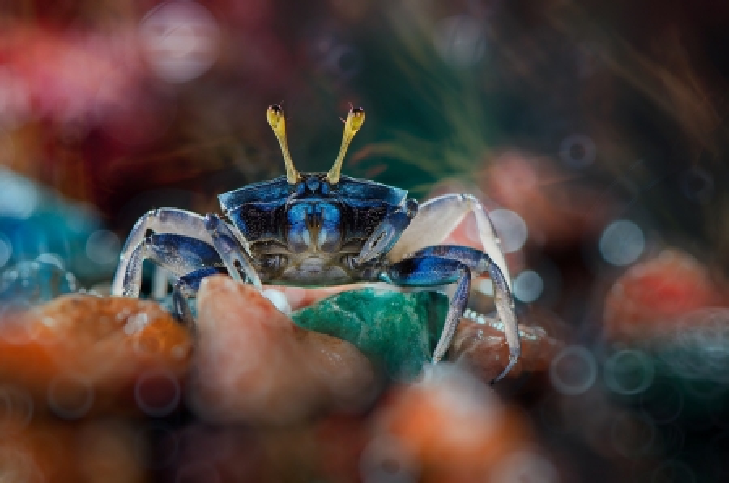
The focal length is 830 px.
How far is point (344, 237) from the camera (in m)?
0.105
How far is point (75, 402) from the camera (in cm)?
5.8
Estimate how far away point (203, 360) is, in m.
0.062
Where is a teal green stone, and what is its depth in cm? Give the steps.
Position in the image: (383, 326)
Edge pixels: (295, 312), (439, 336)
Span in pixels = √((439 − 295)² + (336 − 312)²) = 146 px
True span ≈ 1.4 cm
Distance from the camera = focal length × true span / span in pixels = 830 × 1.4 / 146 = 8.0 cm
